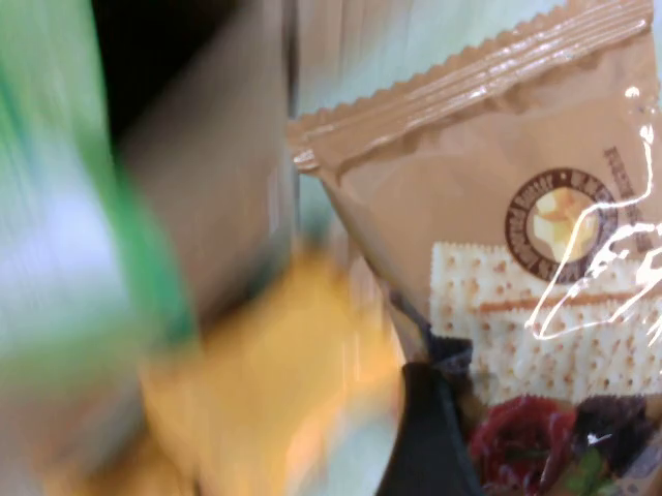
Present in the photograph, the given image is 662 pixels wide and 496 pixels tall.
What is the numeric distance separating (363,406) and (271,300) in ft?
0.203

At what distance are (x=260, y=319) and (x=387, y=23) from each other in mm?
167

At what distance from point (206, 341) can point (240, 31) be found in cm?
12.4

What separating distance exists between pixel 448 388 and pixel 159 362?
0.566 feet

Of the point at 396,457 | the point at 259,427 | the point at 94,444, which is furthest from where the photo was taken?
the point at 94,444

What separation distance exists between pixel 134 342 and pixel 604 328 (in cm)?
18.5

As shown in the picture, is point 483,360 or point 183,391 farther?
point 183,391

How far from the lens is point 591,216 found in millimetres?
106

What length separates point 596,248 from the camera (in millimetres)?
107

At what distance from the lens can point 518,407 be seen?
110 mm

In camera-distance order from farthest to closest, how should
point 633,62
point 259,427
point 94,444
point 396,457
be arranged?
point 94,444, point 259,427, point 633,62, point 396,457

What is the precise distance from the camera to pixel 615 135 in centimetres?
10.5

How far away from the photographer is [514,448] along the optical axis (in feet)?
0.362

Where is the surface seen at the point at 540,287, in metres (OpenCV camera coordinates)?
(0.037, 0.005, 0.108)

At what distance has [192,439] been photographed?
0.246 m

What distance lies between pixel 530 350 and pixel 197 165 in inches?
6.74

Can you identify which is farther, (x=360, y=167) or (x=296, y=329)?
(x=296, y=329)

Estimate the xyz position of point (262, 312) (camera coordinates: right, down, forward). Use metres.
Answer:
(-0.027, 0.023, 0.255)

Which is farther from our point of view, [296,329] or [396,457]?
[296,329]

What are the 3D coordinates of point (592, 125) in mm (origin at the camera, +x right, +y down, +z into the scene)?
(44, -22, 105)

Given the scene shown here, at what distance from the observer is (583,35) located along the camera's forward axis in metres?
0.102

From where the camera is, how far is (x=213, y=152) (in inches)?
9.79

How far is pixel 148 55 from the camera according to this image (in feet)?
0.823
